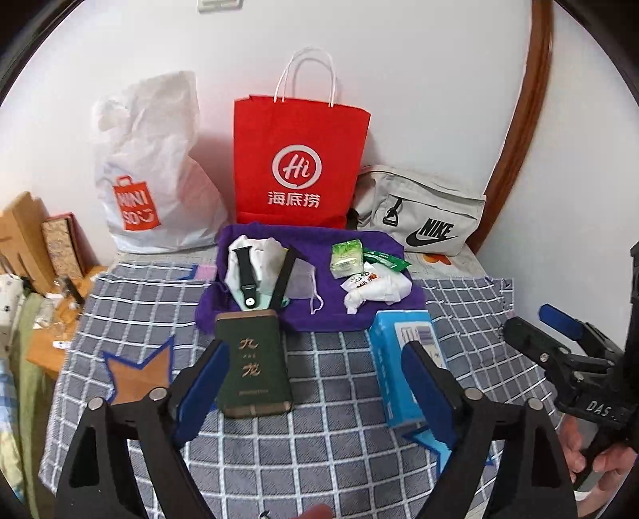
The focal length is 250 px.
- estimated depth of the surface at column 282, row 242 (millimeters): 467
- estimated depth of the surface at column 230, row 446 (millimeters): 222
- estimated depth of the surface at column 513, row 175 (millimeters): 503
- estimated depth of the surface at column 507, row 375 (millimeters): 330
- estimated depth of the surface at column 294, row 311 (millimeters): 371
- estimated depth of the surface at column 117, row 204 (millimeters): 302
